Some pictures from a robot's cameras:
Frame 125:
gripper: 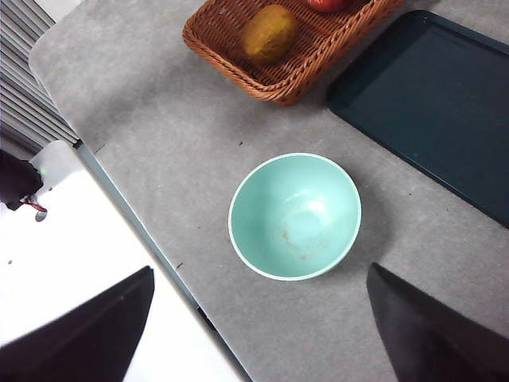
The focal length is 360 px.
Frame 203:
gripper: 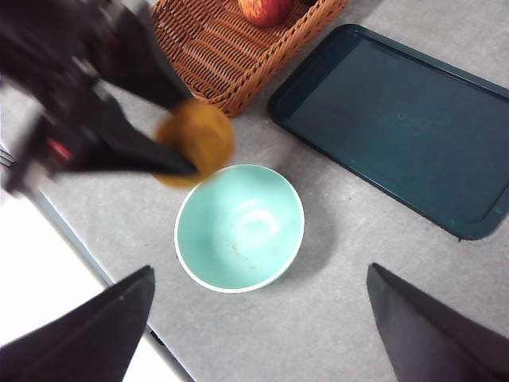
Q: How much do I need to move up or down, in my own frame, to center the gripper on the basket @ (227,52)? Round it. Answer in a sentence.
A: That's 7 cm up, gripper frame.
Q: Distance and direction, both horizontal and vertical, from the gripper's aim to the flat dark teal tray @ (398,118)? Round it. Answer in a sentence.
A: Correction is 15 cm right and 0 cm up.
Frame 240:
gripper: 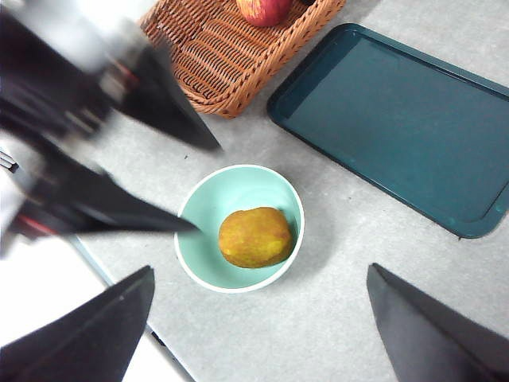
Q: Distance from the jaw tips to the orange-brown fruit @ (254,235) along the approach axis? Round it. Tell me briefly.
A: 18 cm forward.
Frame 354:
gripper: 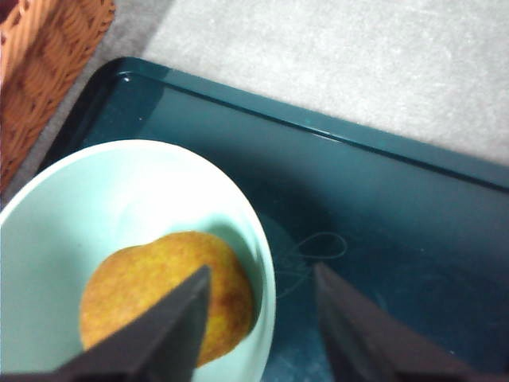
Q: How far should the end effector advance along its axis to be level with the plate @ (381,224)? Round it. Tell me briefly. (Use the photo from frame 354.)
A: 5 cm from the fingertips.
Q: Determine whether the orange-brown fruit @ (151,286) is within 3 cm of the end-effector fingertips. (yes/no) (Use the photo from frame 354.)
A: No
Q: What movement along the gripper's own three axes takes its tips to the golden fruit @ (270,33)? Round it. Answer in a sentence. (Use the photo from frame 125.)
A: The golden fruit @ (270,33) is 1 cm right, 9 cm up and 35 cm forward.
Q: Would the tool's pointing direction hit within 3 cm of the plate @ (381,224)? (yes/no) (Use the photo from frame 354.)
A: No
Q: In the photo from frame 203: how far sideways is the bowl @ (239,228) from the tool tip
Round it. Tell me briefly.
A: 2 cm left.
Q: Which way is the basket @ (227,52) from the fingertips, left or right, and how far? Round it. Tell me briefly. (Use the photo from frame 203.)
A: 4 cm left, more or less.
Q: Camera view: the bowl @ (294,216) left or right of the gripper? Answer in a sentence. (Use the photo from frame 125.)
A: It's right for the bowl @ (294,216).
